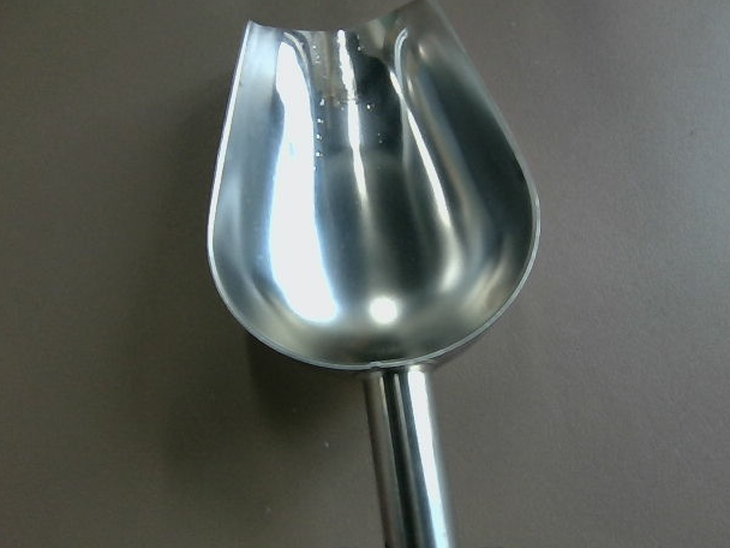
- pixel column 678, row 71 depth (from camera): 21 centimeters
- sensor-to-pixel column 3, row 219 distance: 21 centimeters
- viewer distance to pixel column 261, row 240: 17 centimeters
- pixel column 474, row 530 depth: 18 centimeters
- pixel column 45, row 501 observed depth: 19 centimeters
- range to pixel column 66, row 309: 20 centimeters
